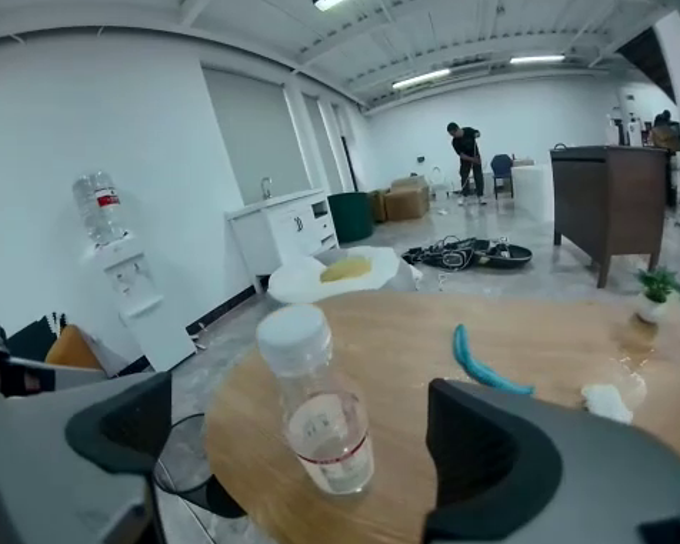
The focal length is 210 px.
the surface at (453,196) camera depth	16.7 feet
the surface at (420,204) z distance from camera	11.6 feet
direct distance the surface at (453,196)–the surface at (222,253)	17.9 feet
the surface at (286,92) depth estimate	8.9 feet
